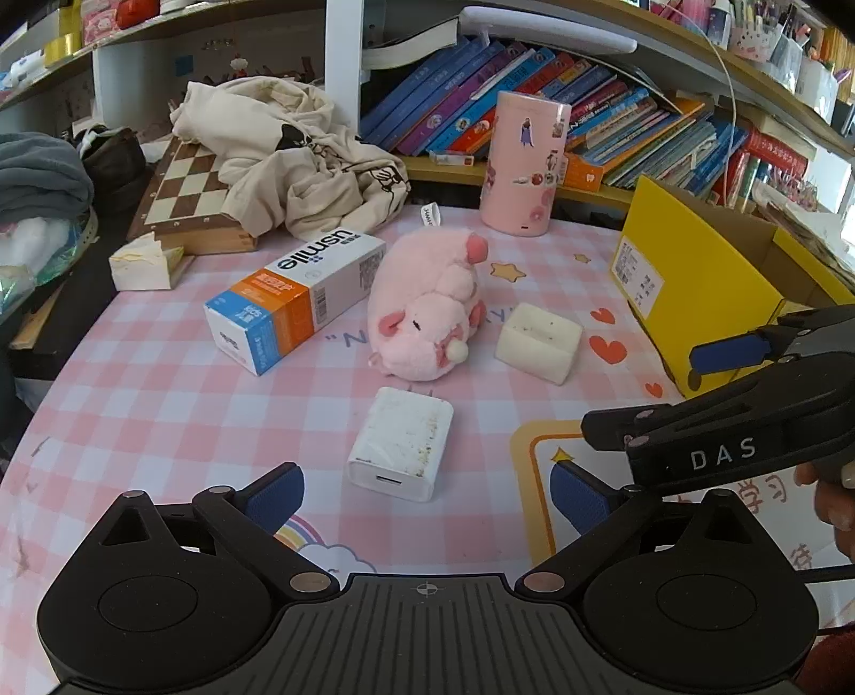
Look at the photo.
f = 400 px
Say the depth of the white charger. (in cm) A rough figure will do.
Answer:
19 centimeters
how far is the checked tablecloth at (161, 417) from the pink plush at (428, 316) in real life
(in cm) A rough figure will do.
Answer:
19 centimeters
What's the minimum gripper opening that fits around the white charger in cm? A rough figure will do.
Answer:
4 centimeters
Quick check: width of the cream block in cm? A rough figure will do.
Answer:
5 centimeters
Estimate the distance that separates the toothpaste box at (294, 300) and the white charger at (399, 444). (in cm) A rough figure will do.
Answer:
13 centimeters
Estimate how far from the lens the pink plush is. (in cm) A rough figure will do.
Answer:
23 centimeters
